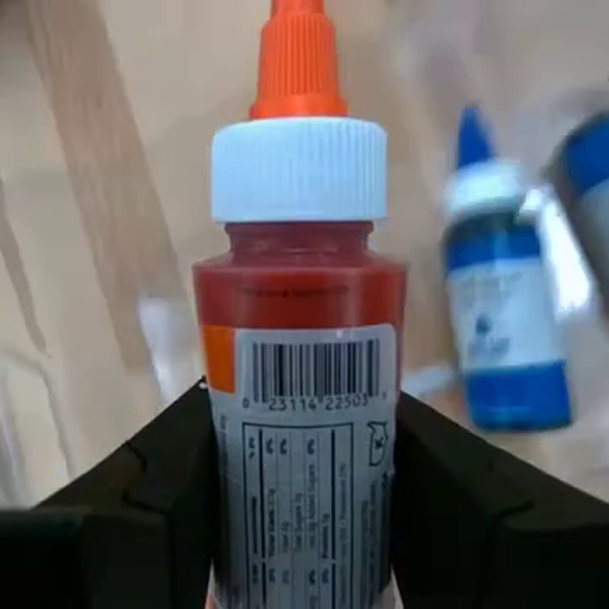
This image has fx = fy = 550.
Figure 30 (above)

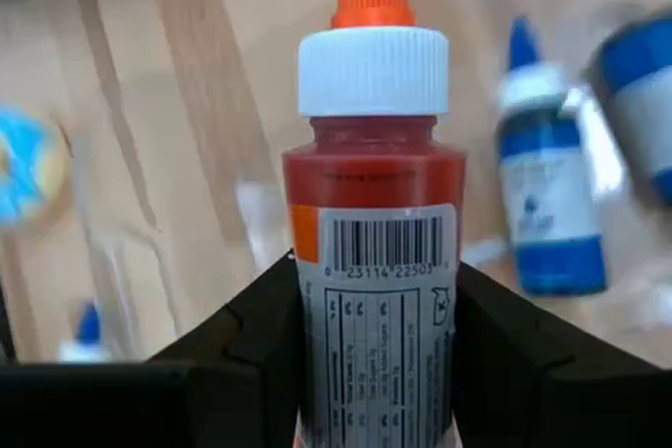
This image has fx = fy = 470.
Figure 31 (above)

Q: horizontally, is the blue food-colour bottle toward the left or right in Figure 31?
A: Right
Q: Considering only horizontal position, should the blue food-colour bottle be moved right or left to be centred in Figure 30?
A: Left
